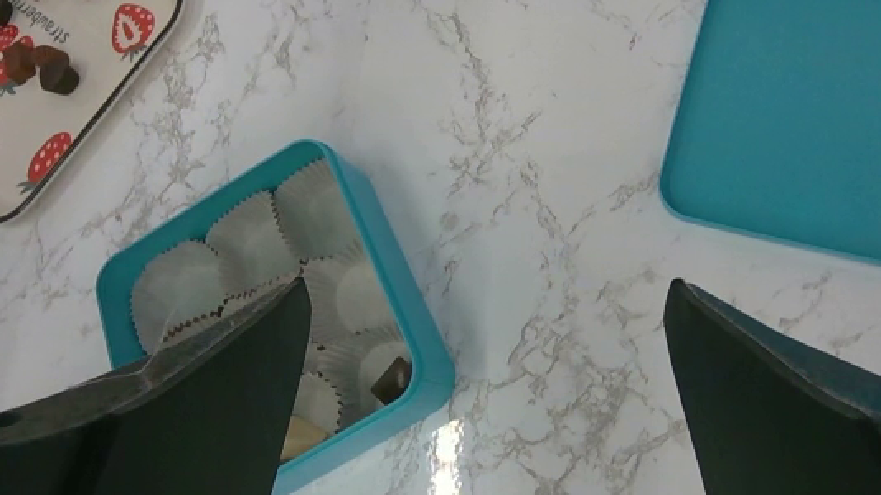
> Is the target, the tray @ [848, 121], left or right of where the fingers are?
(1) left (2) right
2
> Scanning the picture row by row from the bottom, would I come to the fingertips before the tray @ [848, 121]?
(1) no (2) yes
2
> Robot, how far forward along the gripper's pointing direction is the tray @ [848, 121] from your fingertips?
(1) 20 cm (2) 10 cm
1
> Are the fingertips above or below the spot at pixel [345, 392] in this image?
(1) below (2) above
2
